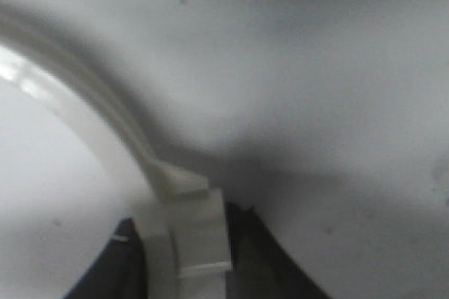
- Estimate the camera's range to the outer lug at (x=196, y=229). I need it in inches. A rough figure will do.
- 4 inches
